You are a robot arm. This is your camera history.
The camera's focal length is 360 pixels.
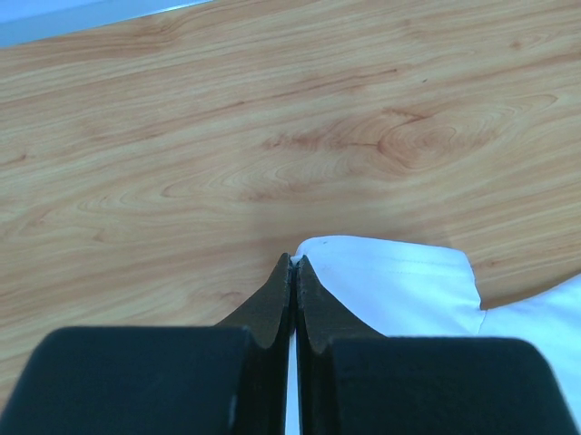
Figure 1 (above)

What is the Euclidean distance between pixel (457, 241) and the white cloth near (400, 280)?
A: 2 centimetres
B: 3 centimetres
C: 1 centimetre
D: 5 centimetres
D: 5 centimetres
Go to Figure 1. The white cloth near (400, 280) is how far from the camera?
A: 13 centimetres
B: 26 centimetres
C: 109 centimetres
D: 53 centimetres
B: 26 centimetres
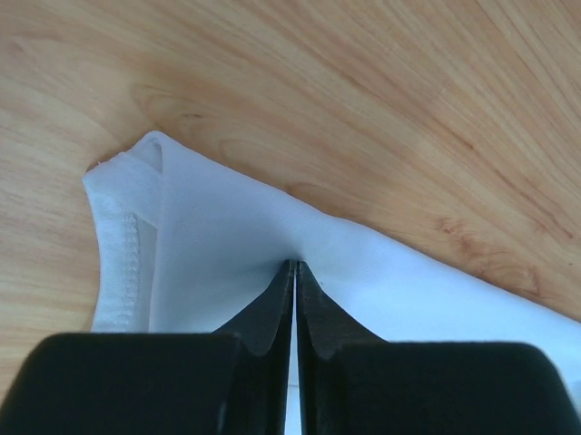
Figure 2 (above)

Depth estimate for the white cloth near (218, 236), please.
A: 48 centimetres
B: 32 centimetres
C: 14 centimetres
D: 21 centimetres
C: 14 centimetres
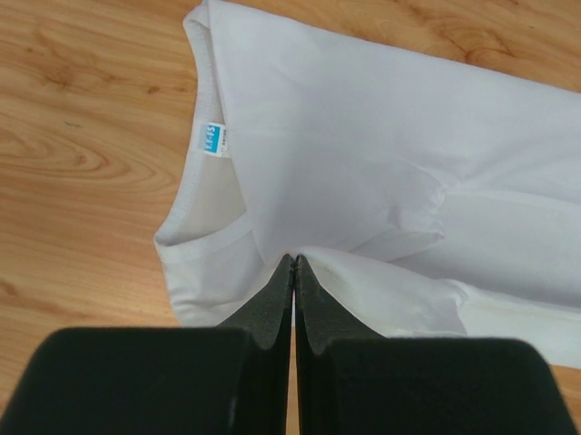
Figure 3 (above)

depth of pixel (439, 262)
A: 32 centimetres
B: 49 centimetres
A: 32 centimetres
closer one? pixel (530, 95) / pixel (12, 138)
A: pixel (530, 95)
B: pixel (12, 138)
B: pixel (12, 138)
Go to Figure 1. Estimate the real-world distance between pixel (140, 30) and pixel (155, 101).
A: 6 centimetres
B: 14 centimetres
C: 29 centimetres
A: 6 centimetres
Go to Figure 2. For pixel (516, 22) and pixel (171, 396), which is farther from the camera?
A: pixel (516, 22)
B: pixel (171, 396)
A: pixel (516, 22)
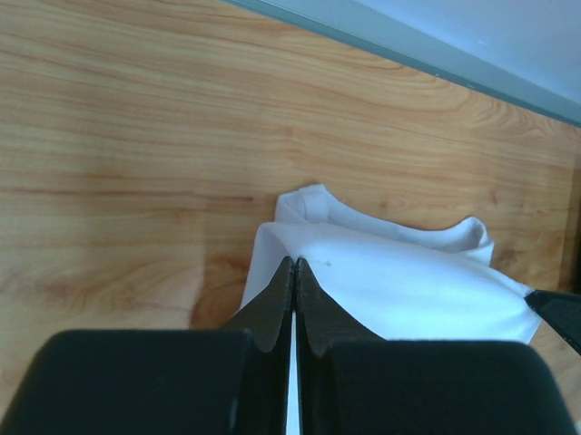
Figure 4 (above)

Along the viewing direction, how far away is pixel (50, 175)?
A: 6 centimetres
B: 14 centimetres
B: 14 centimetres
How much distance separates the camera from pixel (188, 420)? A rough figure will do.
3 centimetres
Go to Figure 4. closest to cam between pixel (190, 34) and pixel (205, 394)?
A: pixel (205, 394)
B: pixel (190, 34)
A: pixel (205, 394)
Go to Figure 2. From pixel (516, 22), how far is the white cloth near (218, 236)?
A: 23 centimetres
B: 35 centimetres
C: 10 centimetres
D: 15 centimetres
D: 15 centimetres
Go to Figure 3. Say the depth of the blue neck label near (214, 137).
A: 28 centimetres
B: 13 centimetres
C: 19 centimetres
A: 28 centimetres
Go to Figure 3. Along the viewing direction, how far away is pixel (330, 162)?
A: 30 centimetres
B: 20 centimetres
A: 30 centimetres
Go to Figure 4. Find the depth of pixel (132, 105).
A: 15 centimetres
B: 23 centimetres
A: 15 centimetres
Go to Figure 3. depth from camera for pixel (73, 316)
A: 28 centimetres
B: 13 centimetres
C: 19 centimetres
A: 28 centimetres
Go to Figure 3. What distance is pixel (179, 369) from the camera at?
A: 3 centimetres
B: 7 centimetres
A: 3 centimetres
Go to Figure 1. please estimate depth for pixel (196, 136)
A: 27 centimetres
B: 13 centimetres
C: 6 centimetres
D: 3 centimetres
A: 27 centimetres
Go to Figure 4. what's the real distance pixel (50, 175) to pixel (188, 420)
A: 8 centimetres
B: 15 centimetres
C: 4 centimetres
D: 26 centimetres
B: 15 centimetres
